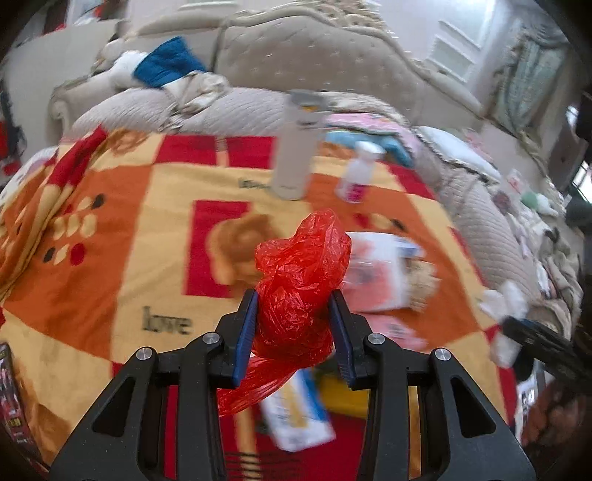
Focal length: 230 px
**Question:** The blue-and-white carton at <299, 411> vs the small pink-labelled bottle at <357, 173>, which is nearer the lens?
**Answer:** Closer: the blue-and-white carton

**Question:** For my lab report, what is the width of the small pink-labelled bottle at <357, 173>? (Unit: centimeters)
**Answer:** Roughly 5 centimeters.

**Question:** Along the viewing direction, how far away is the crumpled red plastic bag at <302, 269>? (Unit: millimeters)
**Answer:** The camera is 113 millimeters from the crumpled red plastic bag at <302, 269>.

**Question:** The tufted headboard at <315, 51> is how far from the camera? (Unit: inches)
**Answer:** About 40 inches.

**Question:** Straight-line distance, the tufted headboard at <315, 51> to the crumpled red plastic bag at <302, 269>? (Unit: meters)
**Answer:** 1.50 meters

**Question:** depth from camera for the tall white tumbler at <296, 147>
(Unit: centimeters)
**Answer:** Looks like 30 centimeters.

